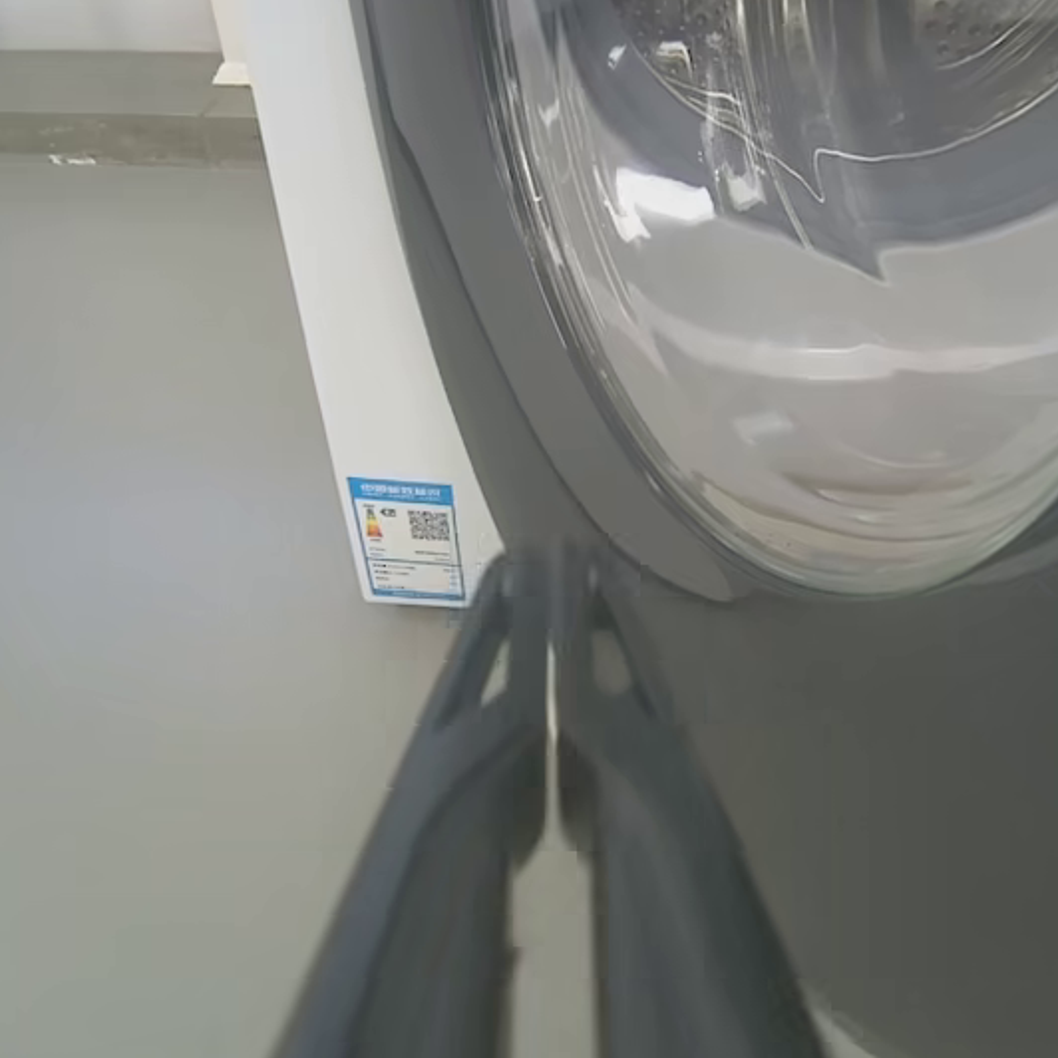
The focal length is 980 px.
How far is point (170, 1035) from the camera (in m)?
0.471
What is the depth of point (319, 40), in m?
0.433
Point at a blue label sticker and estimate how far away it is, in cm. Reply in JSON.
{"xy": [410, 539], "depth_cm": 61.7}
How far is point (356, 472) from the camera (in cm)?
58.7
